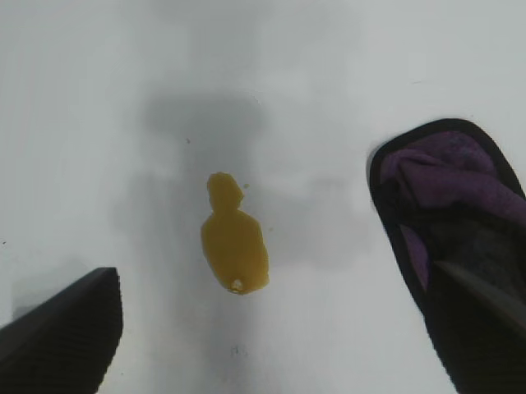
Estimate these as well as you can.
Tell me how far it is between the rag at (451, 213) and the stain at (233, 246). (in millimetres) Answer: Roughly 140mm in a straight line.
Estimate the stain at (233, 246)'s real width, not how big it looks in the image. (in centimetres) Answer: Close to 4.5cm.
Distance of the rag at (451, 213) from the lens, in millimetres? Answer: Close to 244mm.
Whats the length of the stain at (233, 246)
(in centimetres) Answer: 8.8cm.
